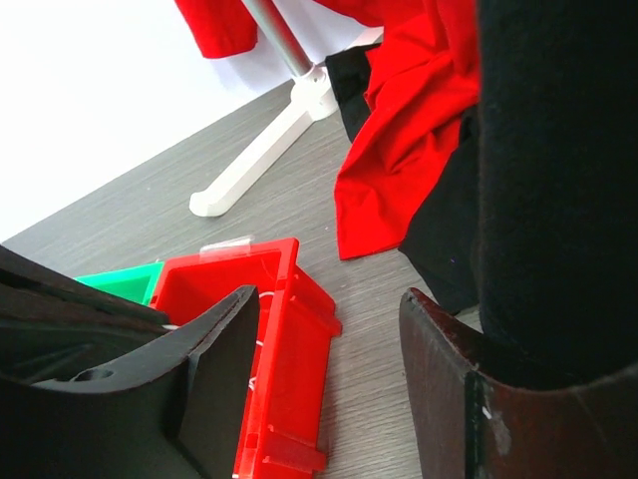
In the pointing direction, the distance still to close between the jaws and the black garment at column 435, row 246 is 102 millimetres.
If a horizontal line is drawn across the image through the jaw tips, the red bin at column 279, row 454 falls below it.
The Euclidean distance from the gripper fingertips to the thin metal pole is 349 millimetres.
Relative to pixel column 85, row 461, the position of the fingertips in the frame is higher.
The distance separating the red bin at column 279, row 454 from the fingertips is 122 millimetres.
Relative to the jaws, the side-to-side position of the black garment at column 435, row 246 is 71 millimetres right.
